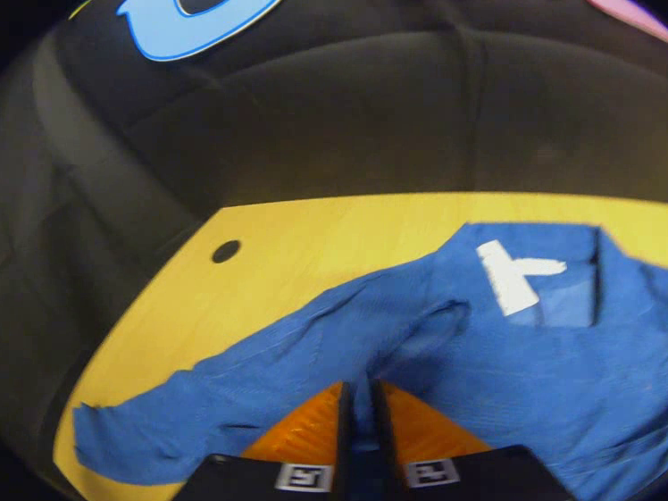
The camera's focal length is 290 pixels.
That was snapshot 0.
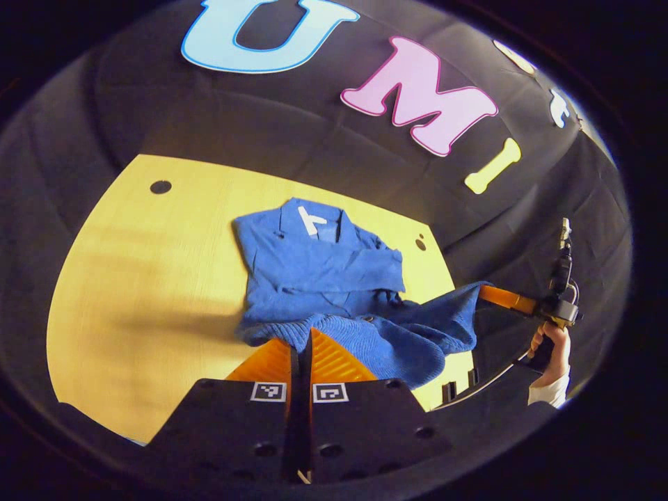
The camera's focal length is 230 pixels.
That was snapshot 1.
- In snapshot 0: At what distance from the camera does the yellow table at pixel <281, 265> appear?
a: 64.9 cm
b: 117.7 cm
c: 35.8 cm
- c
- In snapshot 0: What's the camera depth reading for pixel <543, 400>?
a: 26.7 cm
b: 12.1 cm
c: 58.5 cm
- b
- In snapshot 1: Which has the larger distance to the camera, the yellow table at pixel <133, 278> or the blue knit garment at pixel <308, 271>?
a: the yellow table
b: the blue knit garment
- b
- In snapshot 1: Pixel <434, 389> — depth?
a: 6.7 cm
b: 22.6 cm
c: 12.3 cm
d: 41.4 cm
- d
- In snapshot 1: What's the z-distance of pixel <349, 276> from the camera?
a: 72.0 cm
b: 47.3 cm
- b
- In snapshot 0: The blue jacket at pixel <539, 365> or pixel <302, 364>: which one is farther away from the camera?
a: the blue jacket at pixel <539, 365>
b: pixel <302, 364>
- b
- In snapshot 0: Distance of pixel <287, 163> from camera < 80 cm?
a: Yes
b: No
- a
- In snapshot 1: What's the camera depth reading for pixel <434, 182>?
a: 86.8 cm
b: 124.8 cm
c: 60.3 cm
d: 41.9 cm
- c
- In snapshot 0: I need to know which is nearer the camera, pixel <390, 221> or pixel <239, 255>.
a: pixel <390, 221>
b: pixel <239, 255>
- a
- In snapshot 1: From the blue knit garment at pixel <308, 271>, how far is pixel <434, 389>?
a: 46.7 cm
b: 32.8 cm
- a
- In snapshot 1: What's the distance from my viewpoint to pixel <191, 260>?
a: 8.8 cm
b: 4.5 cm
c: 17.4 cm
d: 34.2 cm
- d
